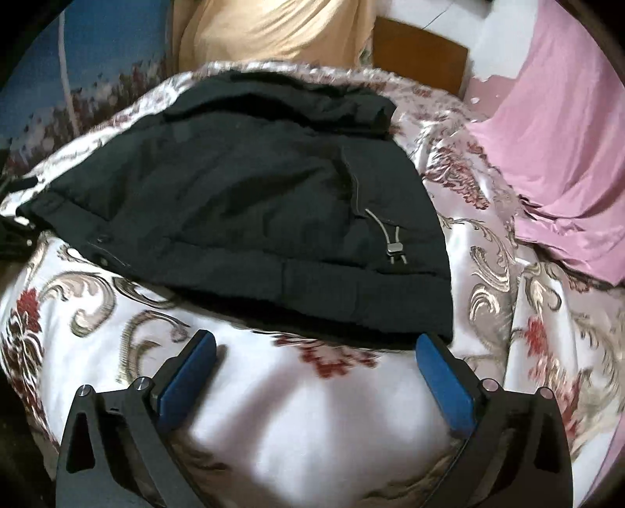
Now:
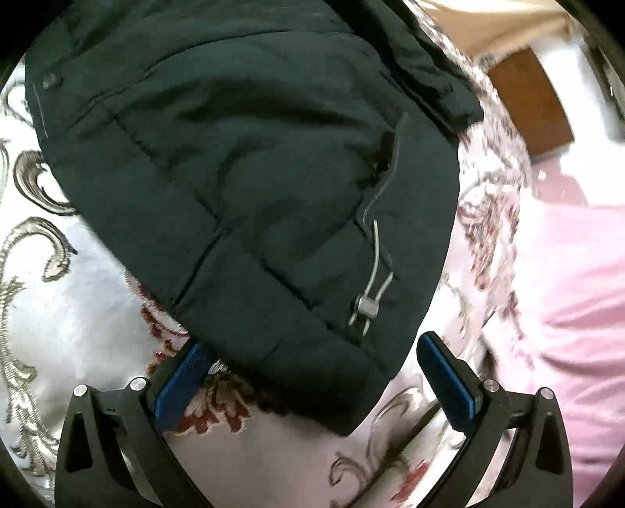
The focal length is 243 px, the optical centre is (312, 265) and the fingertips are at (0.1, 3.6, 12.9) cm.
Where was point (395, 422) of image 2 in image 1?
[490, 319]
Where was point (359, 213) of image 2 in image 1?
[354, 211]
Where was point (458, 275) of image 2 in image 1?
[458, 211]
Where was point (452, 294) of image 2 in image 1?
[461, 223]
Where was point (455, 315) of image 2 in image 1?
[472, 229]
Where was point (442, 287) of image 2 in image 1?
[451, 226]
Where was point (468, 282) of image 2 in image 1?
[470, 210]
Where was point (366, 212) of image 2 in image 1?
[357, 208]
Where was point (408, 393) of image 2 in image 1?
[480, 292]
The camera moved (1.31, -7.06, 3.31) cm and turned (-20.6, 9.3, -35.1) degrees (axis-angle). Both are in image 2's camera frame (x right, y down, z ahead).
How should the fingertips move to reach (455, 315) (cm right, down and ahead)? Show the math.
In image 1: (472, 229)
Lens distortion: too large to triangulate
Estimated depth ~ 23.3 cm
Right of the camera ~ 15.9 cm
Down from the camera ~ 5.6 cm
From the fingertips = (right, down, depth) - fingertips = (15.9, 5.6, 23.3) - (0.1, 3.6, 12.9) = (15.8, 2.0, 10.4) cm
If I closed now, would that point be between the fingertips? no
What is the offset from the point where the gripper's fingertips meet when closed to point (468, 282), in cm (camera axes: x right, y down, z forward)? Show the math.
In image 1: (470, 210)
Lens distortion: too large to triangulate
Estimated depth ~ 27.7 cm
Right of the camera ~ 20.9 cm
Down from the camera ~ 2.3 cm
From the fingertips = (right, down, depth) - fingertips = (20.9, 2.3, 27.7) - (0.1, 3.6, 12.9) = (20.8, -1.3, 14.8) cm
If I closed now, would that point be between the fingertips? no
